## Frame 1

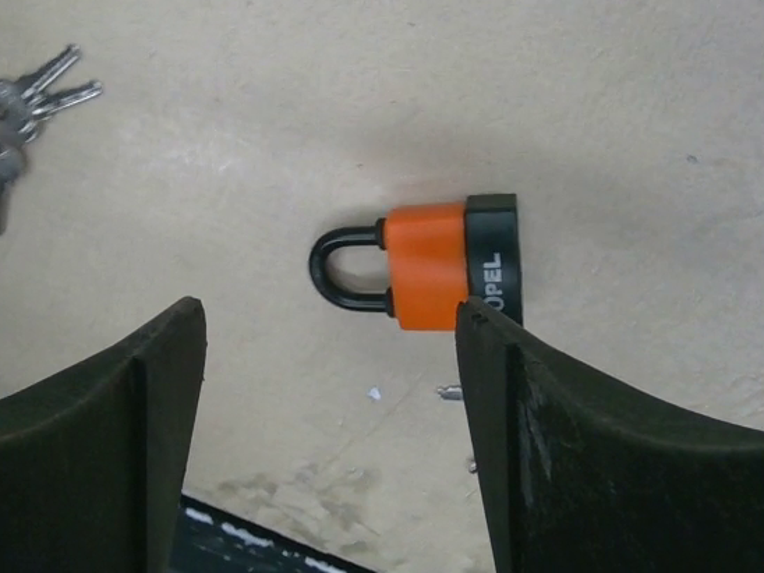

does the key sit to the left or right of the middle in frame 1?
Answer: left
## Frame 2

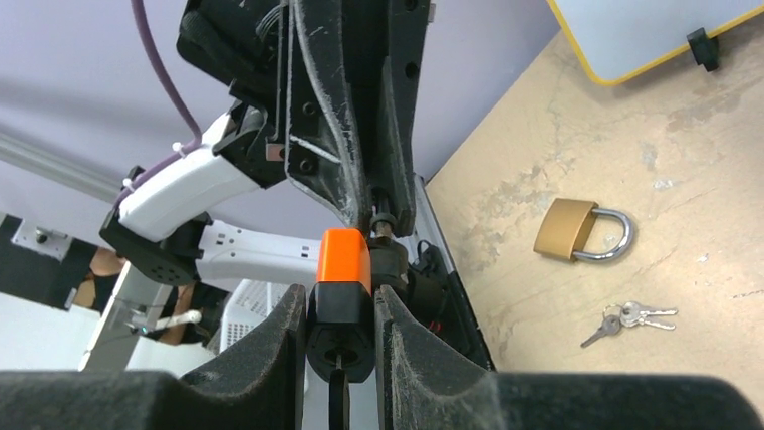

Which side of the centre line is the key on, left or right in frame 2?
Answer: right
